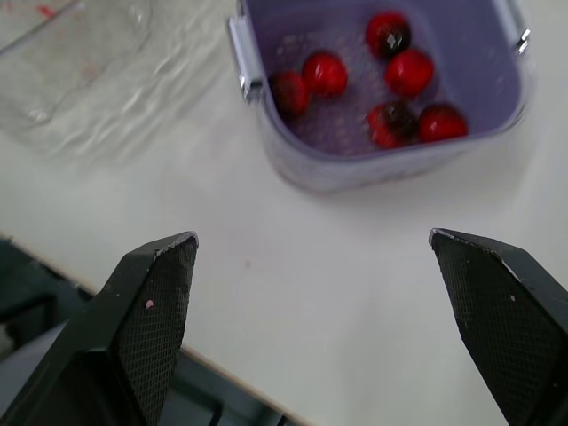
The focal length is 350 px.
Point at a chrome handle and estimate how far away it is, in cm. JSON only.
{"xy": [247, 59], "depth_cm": 17.4}
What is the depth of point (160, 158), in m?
0.241
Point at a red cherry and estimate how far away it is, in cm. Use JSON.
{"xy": [409, 74], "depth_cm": 22.8}
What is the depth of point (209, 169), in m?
0.242
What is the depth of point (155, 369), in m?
0.068
